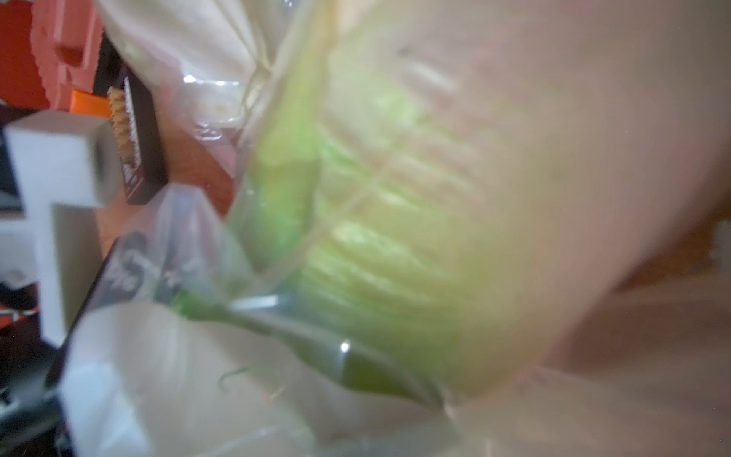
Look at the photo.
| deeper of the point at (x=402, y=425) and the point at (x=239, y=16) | point at (x=239, y=16) |
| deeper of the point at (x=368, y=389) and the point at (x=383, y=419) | point at (x=368, y=389) |
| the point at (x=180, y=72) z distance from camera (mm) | 115 |
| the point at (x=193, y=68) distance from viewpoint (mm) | 113 |
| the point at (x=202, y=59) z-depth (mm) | 112 |
